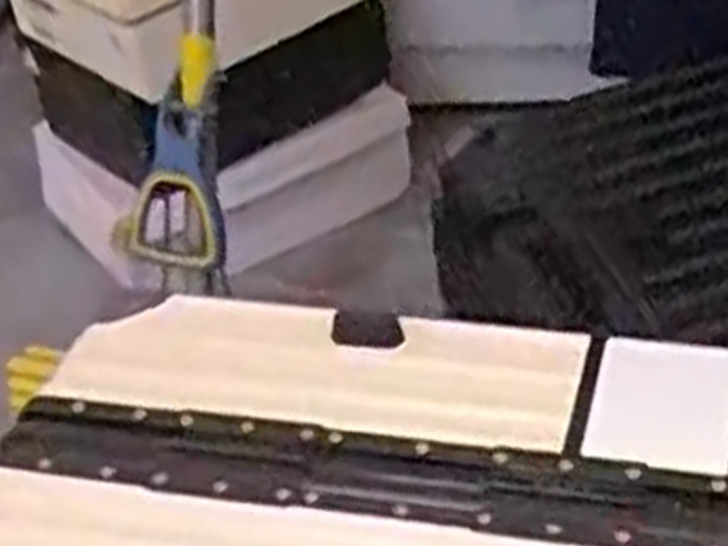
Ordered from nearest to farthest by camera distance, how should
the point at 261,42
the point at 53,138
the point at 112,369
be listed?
the point at 112,369
the point at 261,42
the point at 53,138

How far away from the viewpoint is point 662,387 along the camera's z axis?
69.0cm

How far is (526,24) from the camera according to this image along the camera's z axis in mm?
1473

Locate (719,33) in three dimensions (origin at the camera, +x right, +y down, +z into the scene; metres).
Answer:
(0.391, -0.262, 1.522)

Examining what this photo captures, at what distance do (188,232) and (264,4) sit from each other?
257 mm

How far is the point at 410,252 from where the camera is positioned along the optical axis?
4.538 ft

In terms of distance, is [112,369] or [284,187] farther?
[284,187]

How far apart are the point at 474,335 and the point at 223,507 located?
0.572 feet

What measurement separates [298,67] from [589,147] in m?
0.421

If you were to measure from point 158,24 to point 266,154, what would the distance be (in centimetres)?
24.4

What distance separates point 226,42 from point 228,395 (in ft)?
2.105

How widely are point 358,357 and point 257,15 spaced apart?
66.9cm

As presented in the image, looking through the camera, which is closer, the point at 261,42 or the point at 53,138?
the point at 261,42

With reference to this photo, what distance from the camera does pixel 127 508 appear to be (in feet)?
2.200

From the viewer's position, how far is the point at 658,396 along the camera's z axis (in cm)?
68.4

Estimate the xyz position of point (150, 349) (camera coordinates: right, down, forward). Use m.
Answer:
(-0.117, 0.043, 0.765)

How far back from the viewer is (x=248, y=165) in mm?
1460

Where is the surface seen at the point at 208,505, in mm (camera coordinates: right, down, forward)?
(-76, 113, 668)

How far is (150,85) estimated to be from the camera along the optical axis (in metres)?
1.343

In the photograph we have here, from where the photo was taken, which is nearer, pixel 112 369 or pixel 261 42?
pixel 112 369

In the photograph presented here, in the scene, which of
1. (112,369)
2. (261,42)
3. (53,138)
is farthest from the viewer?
(53,138)

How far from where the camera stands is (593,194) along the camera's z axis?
1.092 meters

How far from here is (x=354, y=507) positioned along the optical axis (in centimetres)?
65.4
